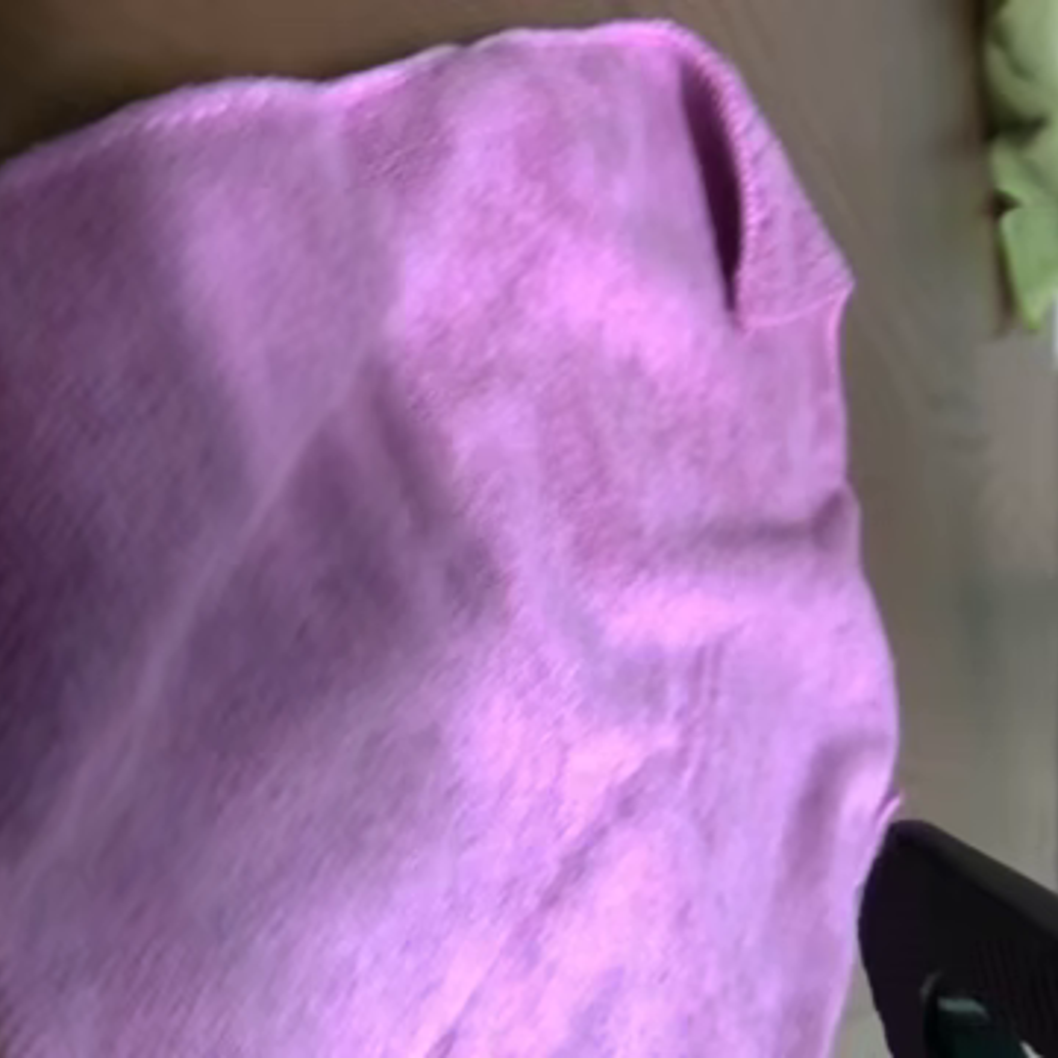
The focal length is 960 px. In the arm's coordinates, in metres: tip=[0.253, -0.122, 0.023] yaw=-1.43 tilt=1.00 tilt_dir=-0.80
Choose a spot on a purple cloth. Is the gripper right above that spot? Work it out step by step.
Purple cloth: at (401, 695)
Where the gripper would land: (184, 813)
Offset right in the image: about 0.039 m
Offset up in the image: about 0.012 m
Image right, in the arm's axes = (cos(yaw), sin(yaw)) = (cos(-1.43), sin(-1.43)) = (0.140, -0.990)
Image up, in the arm's axes = (-sin(yaw), cos(yaw)) = (0.990, 0.140)
Move = offset right * image right + offset up * image up = 0.039 * (0.140, -0.990) + 0.012 * (0.990, 0.140) = (0.017, -0.037) m
Goal = tip + move = (0.253, -0.122) + (0.017, -0.037) = (0.270, -0.159) m
Distance to move = sqrt(0.017^2 + (-0.037)^2) = 0.041 m
Lined up (within 0.02 m)? 0.041 >= 0.02, so no
